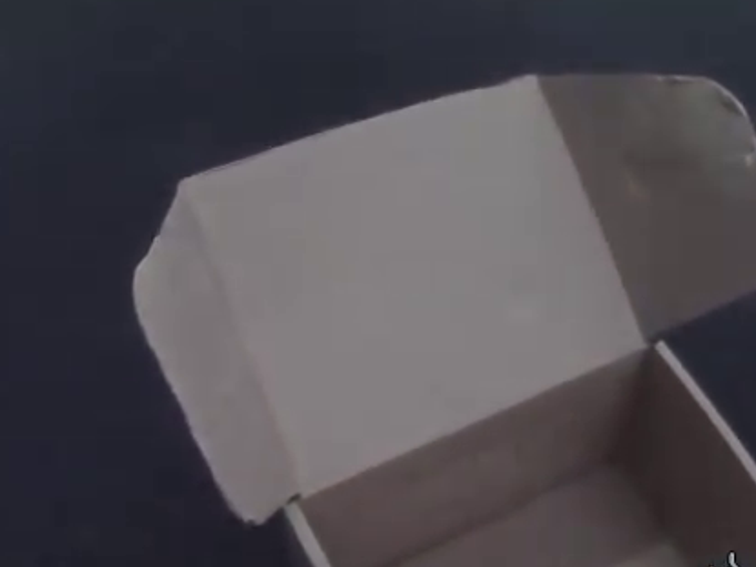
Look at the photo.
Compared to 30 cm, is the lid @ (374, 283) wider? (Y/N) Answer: N
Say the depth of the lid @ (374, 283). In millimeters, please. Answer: 378 mm
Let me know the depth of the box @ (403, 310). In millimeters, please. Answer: 380 mm
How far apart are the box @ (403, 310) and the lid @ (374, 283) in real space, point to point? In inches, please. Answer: 0.6 in
